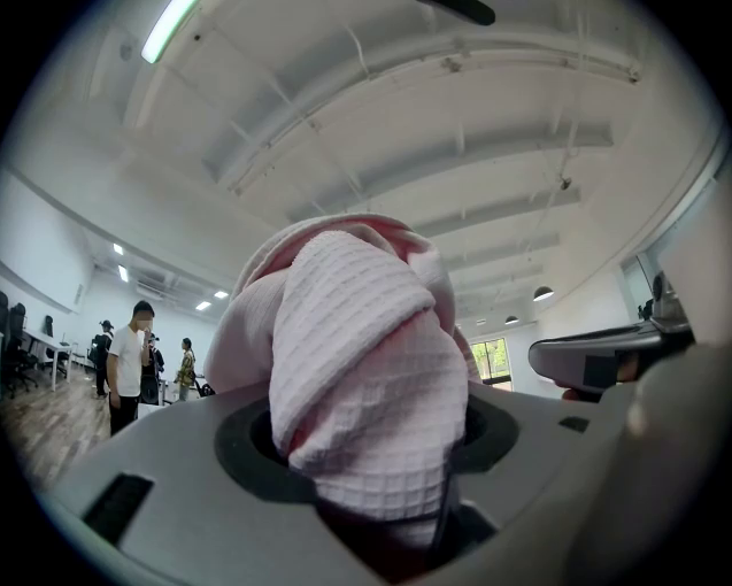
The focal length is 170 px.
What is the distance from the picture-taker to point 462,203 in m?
2.700

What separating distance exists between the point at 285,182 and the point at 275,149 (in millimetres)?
631

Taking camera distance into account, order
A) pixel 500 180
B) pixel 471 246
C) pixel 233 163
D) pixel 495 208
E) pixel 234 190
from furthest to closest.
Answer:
pixel 471 246, pixel 495 208, pixel 500 180, pixel 234 190, pixel 233 163

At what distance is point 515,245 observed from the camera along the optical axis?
361.8 centimetres

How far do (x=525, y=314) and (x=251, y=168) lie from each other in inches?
351.62

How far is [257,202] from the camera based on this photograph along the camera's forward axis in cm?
223.9

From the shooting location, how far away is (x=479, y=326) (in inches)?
242.82

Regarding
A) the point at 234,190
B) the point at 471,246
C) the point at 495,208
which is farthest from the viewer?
the point at 471,246

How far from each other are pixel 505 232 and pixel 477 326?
167.87 inches

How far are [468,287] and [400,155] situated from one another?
15.183 ft

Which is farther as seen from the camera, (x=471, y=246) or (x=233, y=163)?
(x=471, y=246)

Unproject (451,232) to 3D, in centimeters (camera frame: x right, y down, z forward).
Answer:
(167.3, -119.0, 310.7)

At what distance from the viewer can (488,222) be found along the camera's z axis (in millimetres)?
2821

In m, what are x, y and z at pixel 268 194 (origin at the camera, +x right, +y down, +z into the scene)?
(-1.451, -1.454, 2.173)

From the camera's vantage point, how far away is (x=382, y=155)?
187.3 centimetres

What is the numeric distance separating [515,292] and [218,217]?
831.5 cm

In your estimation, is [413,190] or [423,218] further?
[423,218]

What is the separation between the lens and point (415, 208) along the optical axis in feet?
9.338

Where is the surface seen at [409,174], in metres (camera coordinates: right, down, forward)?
(0.590, -1.621, 2.045)

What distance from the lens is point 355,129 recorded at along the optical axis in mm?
1520

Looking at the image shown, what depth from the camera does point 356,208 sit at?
97.16 inches

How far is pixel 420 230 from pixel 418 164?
1497mm

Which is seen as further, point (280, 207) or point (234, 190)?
point (280, 207)
